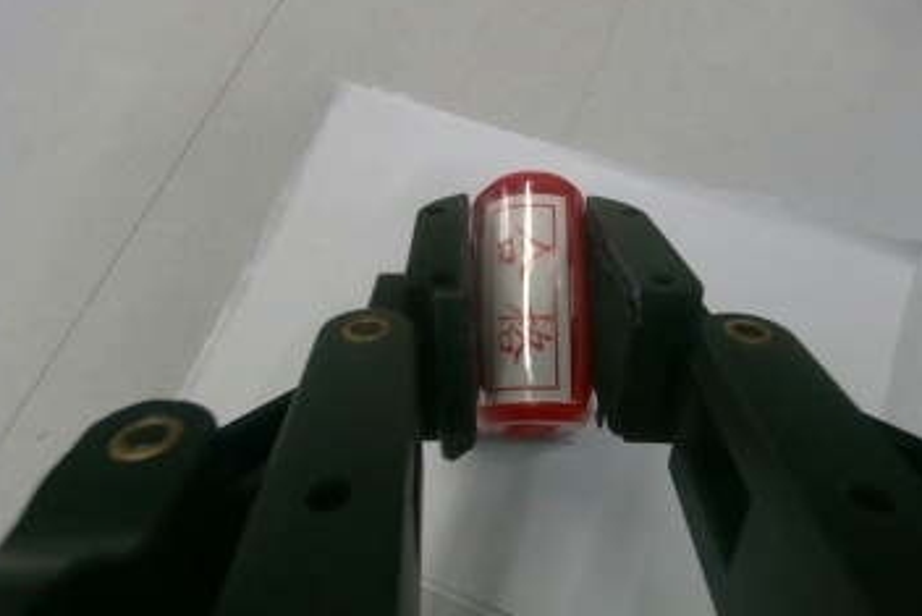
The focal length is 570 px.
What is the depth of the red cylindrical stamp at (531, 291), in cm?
10.0
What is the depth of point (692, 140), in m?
0.152
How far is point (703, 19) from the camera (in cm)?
16.3
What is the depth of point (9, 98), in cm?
15.3
